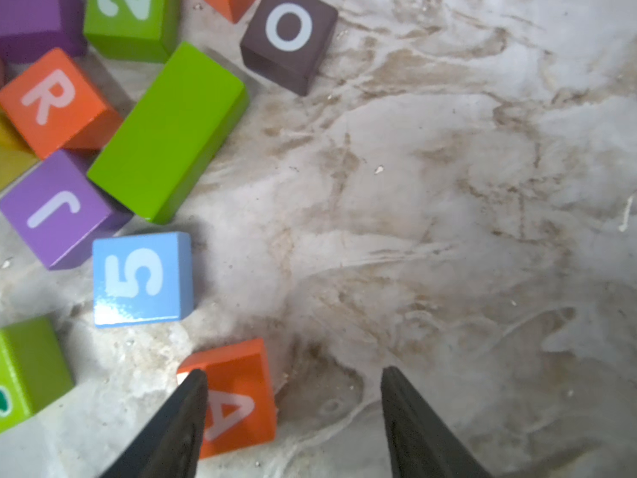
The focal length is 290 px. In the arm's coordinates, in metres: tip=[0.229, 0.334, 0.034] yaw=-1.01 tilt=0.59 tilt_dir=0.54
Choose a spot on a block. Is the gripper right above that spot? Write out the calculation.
Block: at (243, 391)
Going straight down, the gripper lands at: (296, 364)
Gap right in the picture: about -0.019 m
Gap up in the picture: about -0.004 m
Picture right, in the arm's axes = (cos(yaw), sin(yaw)) = (cos(-1.01), sin(-1.01)) = (0.532, -0.847)
Picture up, in the arm's axes = (-sin(yaw), cos(yaw)) = (0.847, 0.532)
Move = gap right * picture right + gap up * picture up = -0.019 * (0.532, -0.847) + (-0.004) * (0.847, 0.532) = (-0.013, 0.014) m
Target = tip + move = (0.229, 0.334) + (-0.013, 0.014) = (0.216, 0.348) m
Distance to move = sqrt((-0.013)^2 + 0.014^2) = 0.019 m
Lined up (within 0.02 m)? 0.019 < 0.02, so yes
